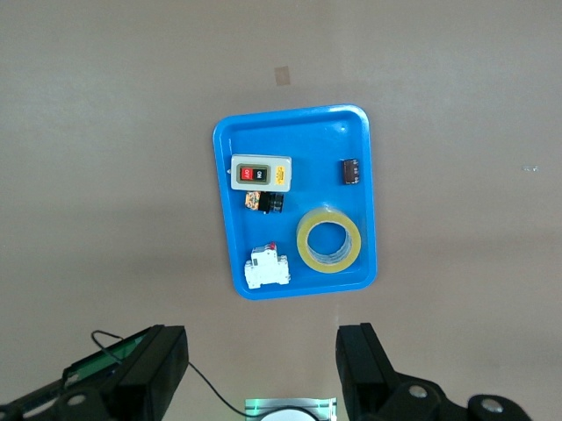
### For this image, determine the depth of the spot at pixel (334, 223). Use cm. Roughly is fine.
63

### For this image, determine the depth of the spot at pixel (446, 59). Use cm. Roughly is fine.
57

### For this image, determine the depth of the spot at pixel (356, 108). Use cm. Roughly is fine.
56

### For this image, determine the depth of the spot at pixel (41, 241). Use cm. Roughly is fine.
64

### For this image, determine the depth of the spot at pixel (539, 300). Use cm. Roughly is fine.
67

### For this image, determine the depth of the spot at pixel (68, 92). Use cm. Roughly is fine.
58

